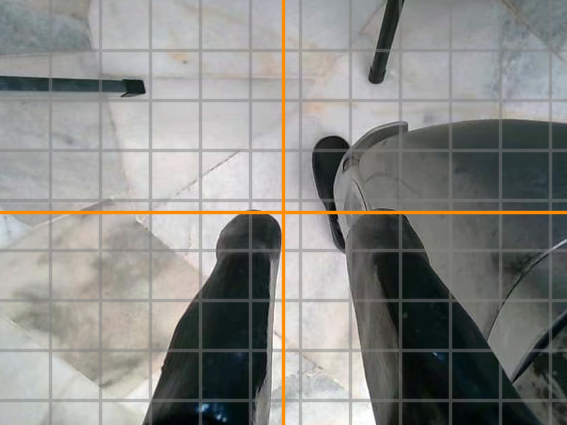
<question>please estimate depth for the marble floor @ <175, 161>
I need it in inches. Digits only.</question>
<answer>22.8</answer>
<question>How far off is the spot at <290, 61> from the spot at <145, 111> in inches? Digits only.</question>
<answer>9.1</answer>
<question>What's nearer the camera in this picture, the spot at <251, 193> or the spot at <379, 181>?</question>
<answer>spot at <379, 181></answer>
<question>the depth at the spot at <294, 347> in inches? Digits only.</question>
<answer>24.5</answer>
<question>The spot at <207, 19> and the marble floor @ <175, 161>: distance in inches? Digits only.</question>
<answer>8.4</answer>
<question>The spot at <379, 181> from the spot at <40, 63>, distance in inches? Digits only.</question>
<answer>23.3</answer>
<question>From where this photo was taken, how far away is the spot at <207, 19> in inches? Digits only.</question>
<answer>21.4</answer>
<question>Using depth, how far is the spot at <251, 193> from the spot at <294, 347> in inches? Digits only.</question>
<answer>10.7</answer>
